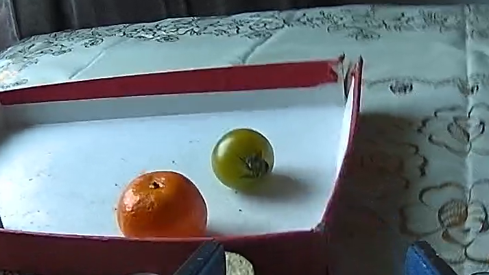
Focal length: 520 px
When the green tomato at x=243, y=158 is pulled away from the tangerine at x=162, y=205, which side of the green tomato at x=243, y=158 goes last, right or left? left
In standard pixel coordinates, does the tangerine at x=162, y=205 have a larger x-coordinate than the green tomato at x=243, y=158? no
After turning the picture upside down, would the green tomato at x=243, y=158 end up nearer the bottom edge than the tangerine at x=162, y=205? yes
In OpenGL-style texture coordinates with v = 0 at the bottom of the image, which has the greater v, the tangerine at x=162, y=205 or the green tomato at x=243, y=158? the green tomato
